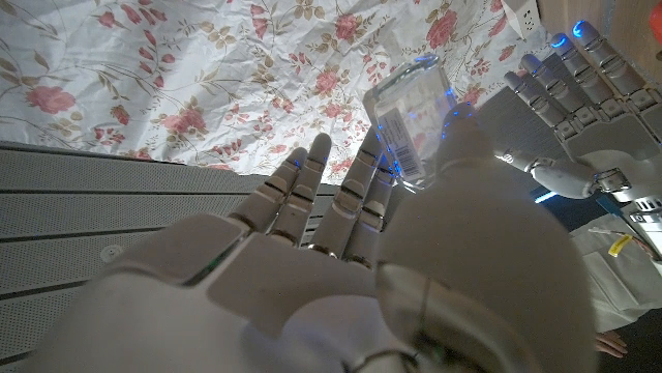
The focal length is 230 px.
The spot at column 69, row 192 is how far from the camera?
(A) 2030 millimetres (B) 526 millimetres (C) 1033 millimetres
C
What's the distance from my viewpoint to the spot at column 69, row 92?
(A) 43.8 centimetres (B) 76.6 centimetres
A
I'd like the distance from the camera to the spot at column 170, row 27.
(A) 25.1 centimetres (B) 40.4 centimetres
B
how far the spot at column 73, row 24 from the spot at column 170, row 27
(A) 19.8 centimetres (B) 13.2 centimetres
B
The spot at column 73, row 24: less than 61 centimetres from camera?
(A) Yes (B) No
A
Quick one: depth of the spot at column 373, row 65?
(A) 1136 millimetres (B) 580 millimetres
B
